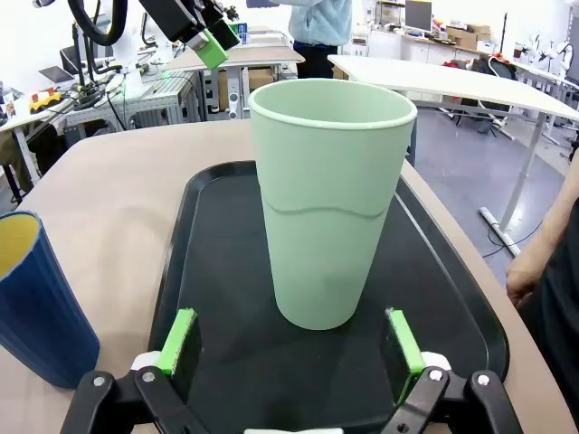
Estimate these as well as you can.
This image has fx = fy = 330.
Prompt: how far is it the spot at pixel (194, 240) to the spot at pixel (303, 323)
A: 10.0 cm
B: 14.3 cm
Response: B

Prompt: Quick one: depth of the spot at pixel (213, 376)?
A: 7.5 cm
B: 20.0 cm
C: 4.6 cm
D: 12.2 cm
Response: B

Prompt: The spot at pixel (92, 266) — depth?
A: 43.1 cm
B: 28.5 cm
Response: B

Prompt: please estimate depth for the spot at pixel (194, 240)
A: 7.6 cm
B: 15.3 cm
C: 31.1 cm
D: 63.0 cm
Response: C

Prompt: Going by depth from the camera, is the spot at pixel (203, 132) the nearer one relative to the spot at pixel (369, 175)?
A: Yes
B: No
Response: B

Prompt: Compute the depth of the spot at pixel (40, 80) in camera coordinates.
A: 435.2 cm
B: 249.7 cm
C: 143.2 cm
Response: B

Prompt: From the camera, how far is the spot at pixel (303, 323)?
A: 11.0 cm
B: 22.9 cm
Response: B

